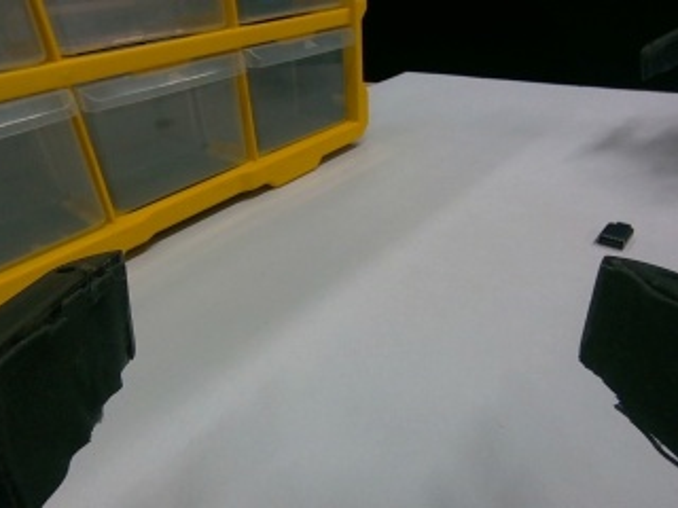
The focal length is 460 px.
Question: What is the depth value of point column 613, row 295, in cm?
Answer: It's 8.4 centimetres away.

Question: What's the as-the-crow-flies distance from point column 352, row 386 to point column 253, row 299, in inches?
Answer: Around 3.2 inches, point to point.

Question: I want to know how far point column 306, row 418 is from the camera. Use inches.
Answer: I'd estimate 7.1 inches.

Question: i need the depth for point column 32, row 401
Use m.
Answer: It's roughly 0.060 metres from the lens.

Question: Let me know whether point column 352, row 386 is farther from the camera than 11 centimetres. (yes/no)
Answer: yes

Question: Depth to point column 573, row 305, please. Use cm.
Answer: The depth is 23.4 centimetres.

